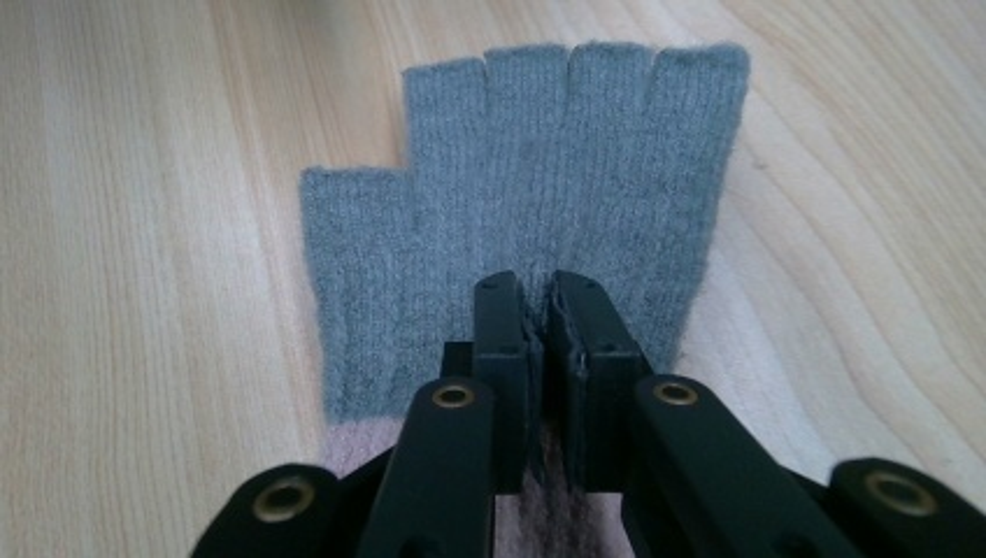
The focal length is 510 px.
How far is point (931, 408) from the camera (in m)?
0.131
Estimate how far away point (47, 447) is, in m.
0.137
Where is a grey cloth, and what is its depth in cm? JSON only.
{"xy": [573, 142], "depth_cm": 12.4}
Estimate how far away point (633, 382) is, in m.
0.075
